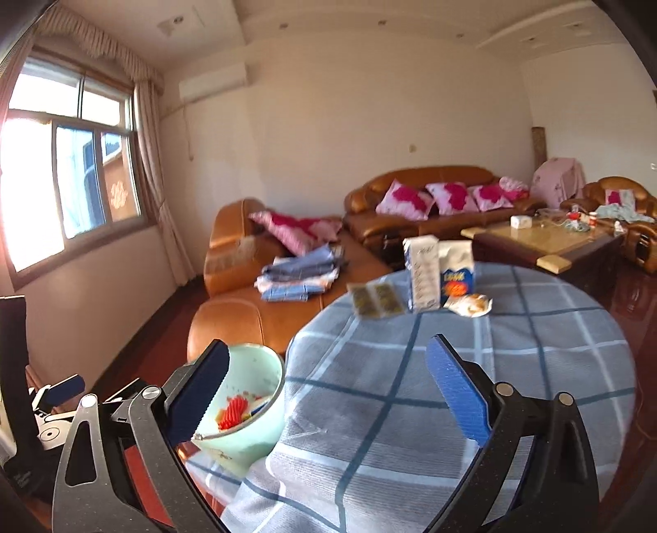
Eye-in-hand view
### Quick one: depth of the wrapper at (470, 306)? Answer in meters. Answer in JSON.
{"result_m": 0.39}

### What is the distance between the milk carton at (421, 275) and the spot at pixel (244, 342), measured point to point? Answer in meters. Answer in JSON.
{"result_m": 0.78}

### The flat sachet at (376, 299) — depth? Answer in meters. Answer in JSON.
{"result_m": 0.50}

